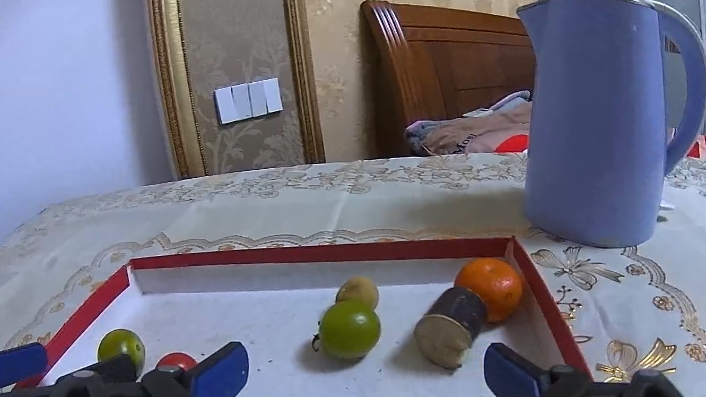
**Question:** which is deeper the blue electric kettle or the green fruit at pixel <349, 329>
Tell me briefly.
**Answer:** I'd go with the blue electric kettle.

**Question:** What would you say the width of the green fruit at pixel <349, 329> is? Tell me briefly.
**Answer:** Close to 0.035 m.

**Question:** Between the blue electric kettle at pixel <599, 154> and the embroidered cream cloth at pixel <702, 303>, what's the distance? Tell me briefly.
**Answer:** It comes to 0.156 m.

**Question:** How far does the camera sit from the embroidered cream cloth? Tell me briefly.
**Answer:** Close to 0.223 m.

